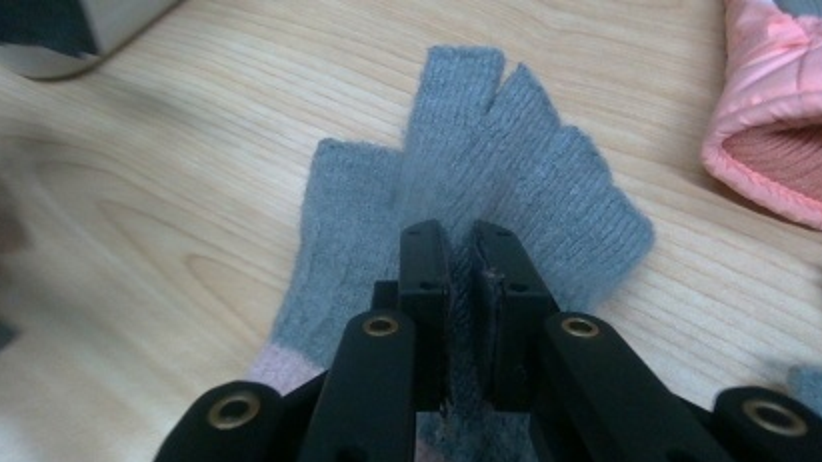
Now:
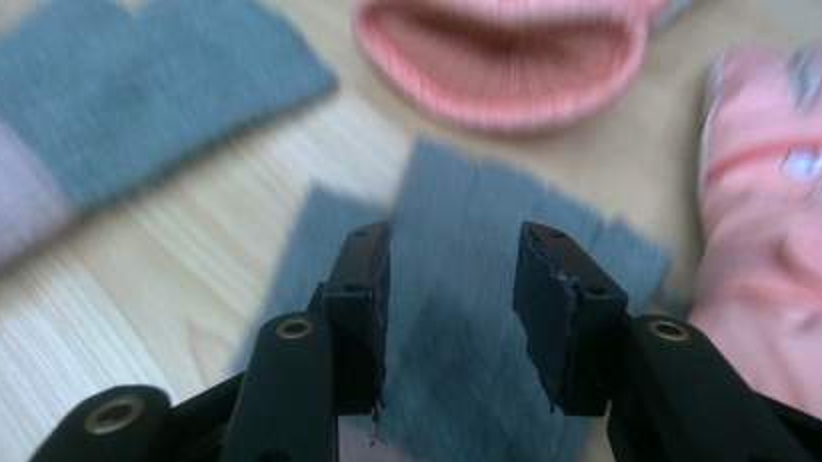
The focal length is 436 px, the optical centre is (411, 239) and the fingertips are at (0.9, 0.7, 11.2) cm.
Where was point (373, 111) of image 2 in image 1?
[729, 232]
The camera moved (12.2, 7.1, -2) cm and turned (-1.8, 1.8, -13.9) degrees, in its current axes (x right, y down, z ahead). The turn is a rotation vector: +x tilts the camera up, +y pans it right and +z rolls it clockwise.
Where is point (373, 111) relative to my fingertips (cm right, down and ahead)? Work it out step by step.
Same point in image 1: (729, 232)
Lens distortion: small
With the camera's turn undone = (729, 232) rotated by (1.8, -1.8, 13.9) degrees = (702, 292)
Shift in x = 702 − 373 = 329 px
Pixels from centre = 702 − 411 = 291 px
Depth = (focal length × move right − pixels from centre × move ahead) / shift = (436 × 12.2 − 291 × (-2)) / 329 = (5319.2 − (-582)) / 329 = 5901.2 / 329 = 17.9 cm
Right of the camera = (x − centre x) × depth / focal length = (373 − 411) × 17.9 / 436 = -1.6 cm
Down from the camera = (y − centre y) × depth / focal length = (111 − 239) × 17.9 / 436 = -5.3 cm
From the fingertips = (right, down, depth) − fingertips = (-1.6, -5.3, 17.9) − (0.9, 0.7, 11.2) = (-2.5, -6.0, 6.7) cm
Is that point where the fingertips would close? no
